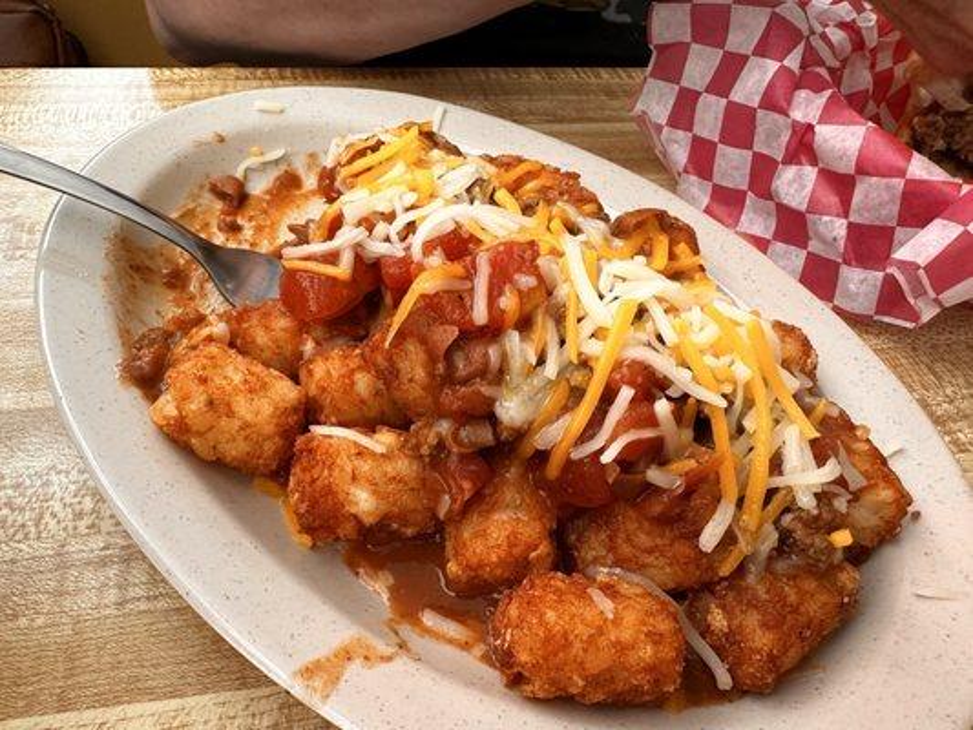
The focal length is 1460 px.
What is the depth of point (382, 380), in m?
0.261
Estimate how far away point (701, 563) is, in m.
0.247
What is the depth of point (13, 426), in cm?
26.7
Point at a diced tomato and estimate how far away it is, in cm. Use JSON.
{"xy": [325, 292], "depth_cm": 27.1}
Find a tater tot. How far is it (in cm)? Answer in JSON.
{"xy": [586, 641], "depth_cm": 22.8}
